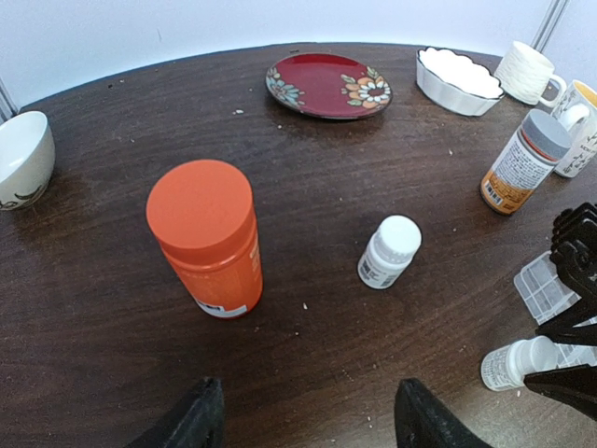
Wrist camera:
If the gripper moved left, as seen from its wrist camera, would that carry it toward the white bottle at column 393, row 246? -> No.
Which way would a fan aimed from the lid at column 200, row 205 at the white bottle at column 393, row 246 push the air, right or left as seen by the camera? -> Right.
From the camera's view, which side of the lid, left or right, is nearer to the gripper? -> Right.
